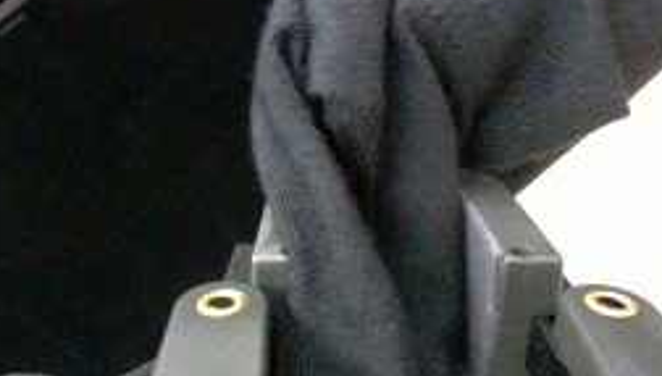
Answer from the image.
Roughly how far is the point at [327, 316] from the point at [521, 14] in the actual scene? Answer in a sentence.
The actual distance between the point at [327, 316] and the point at [521, 14] is close to 5.3 centimeters.
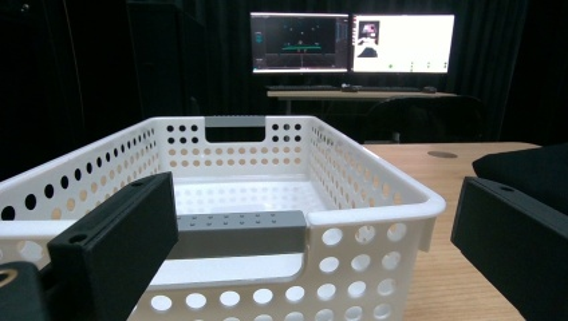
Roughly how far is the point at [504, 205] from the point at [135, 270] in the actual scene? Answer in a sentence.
The actual distance between the point at [504, 205] and the point at [135, 270] is close to 8.7 centimeters.
